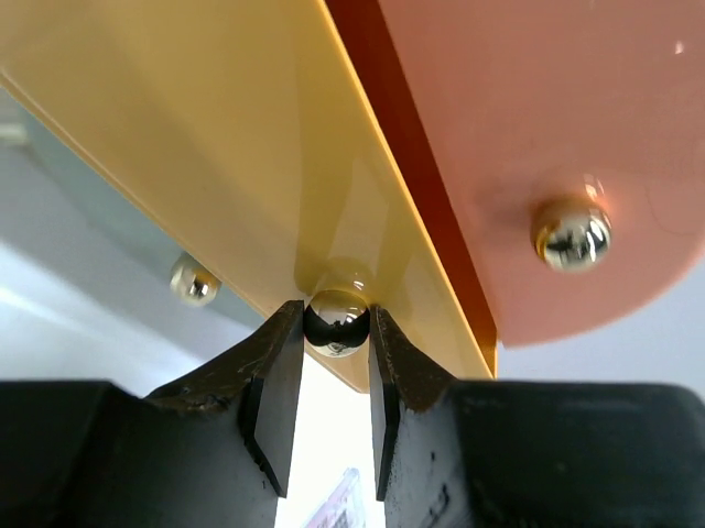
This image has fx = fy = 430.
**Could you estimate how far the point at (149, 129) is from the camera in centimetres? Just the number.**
10.9

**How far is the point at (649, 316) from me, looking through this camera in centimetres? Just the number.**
55.4

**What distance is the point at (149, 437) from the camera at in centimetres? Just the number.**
4.4

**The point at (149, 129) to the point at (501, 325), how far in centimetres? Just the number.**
16.9

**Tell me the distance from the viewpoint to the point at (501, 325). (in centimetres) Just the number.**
20.7

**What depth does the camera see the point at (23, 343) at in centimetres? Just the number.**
18.2

